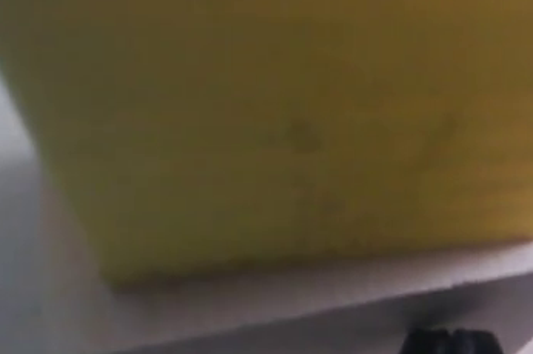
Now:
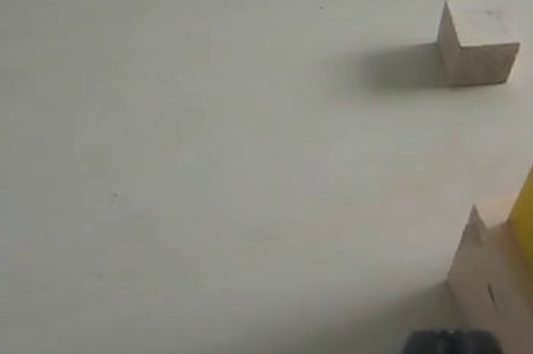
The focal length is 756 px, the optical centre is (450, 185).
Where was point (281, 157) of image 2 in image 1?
out of view
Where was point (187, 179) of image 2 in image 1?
out of view
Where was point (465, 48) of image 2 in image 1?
out of view
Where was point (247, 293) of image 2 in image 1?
out of view
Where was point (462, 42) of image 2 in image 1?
out of view
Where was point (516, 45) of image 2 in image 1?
out of view
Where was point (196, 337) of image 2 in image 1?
out of view
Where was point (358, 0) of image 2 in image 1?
out of view
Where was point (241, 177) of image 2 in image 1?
out of view
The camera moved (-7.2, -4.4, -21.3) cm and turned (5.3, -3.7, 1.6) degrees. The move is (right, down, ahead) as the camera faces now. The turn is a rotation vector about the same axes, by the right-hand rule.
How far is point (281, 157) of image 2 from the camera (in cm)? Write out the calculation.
Same point in image 1: out of view, so can't triangulate
Depth ≈ 43.0 cm
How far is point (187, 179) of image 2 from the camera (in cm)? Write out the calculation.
Same point in image 1: out of view, so can't triangulate
Depth ≈ 41.3 cm
